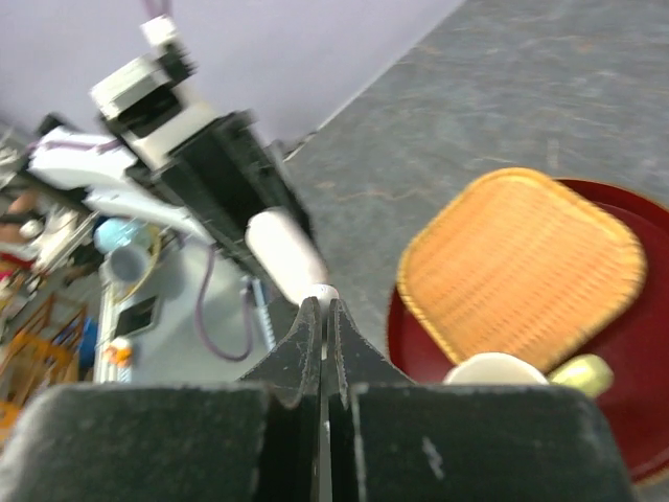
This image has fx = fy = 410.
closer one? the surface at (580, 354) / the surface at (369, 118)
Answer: The surface at (580, 354)
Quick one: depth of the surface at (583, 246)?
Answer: Approx. 15.1 in
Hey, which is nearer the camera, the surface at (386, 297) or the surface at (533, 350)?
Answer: The surface at (533, 350)
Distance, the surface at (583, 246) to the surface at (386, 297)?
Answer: Approx. 8.9 in
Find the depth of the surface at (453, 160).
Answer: Approx. 21.6 in
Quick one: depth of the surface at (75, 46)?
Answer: Approx. 24.7 in
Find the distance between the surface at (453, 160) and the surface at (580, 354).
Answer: Approx. 11.4 in
